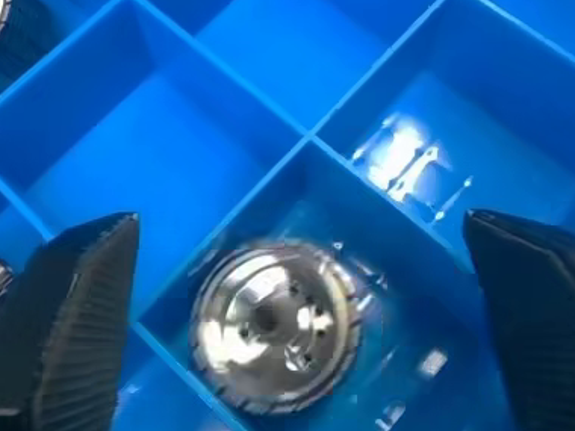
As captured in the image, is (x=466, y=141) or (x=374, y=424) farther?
(x=466, y=141)

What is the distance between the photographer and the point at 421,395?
0.130 metres

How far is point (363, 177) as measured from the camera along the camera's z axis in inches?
4.65

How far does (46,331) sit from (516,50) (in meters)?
0.114

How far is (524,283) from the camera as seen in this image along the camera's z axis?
0.280 ft

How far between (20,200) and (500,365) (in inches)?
3.61

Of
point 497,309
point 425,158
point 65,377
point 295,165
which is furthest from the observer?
point 425,158

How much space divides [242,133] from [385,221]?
0.044 meters

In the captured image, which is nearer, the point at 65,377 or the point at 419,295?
the point at 65,377

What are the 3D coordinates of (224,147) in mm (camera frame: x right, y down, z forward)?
(-17, -18, 153)

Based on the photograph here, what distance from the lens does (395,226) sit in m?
0.121

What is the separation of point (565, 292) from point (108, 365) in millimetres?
60

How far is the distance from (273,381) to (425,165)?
0.067 meters

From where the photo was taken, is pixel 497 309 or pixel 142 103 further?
pixel 142 103

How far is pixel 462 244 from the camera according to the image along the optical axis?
142mm

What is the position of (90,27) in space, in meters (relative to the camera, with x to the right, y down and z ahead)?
(-0.045, -0.043, 0.130)

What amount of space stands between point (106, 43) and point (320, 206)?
6.4 centimetres

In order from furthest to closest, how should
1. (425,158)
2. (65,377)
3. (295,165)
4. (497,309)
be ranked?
(425,158) > (295,165) > (497,309) > (65,377)

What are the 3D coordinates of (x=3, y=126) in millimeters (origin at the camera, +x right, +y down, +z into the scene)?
(-64, -20, 128)

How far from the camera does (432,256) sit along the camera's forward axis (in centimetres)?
11.9

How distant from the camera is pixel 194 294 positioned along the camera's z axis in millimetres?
124

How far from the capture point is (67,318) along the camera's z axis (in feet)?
0.218

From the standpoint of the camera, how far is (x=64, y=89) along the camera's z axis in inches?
5.36
